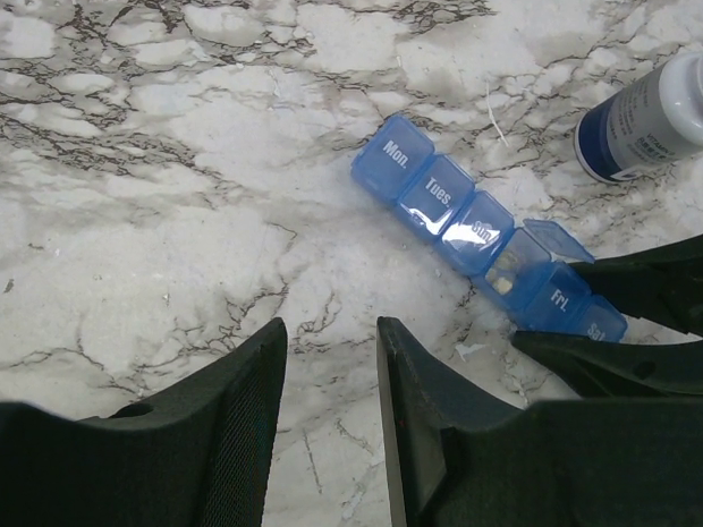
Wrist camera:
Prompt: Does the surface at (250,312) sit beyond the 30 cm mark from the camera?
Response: no

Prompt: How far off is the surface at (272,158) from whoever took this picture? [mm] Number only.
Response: 229

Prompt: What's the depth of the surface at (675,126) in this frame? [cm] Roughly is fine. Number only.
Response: 22

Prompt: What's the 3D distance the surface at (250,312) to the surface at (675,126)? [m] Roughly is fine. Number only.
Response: 0.23

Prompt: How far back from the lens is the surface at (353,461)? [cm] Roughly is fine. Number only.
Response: 22

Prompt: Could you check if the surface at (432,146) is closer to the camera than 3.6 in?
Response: no

